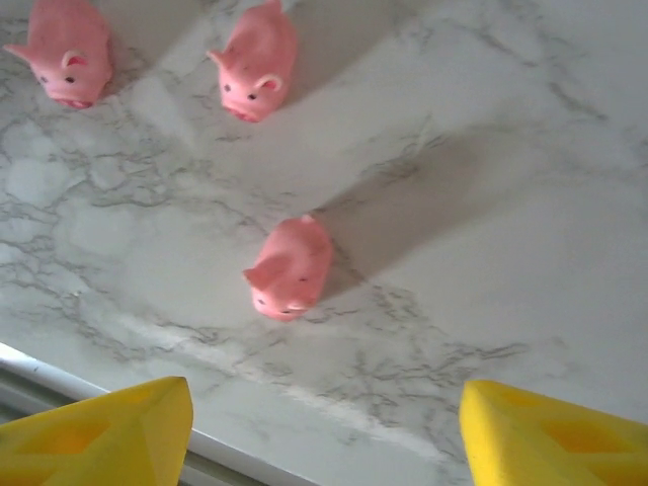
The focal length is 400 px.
Query: The pink pig toy located at (66, 55) on the left side of the tool? True or false?
Result: True
Query: Going 3 inches along the direction the fingers point: short of the pink pig toy located at (66, 55) still? True or false?
Result: True
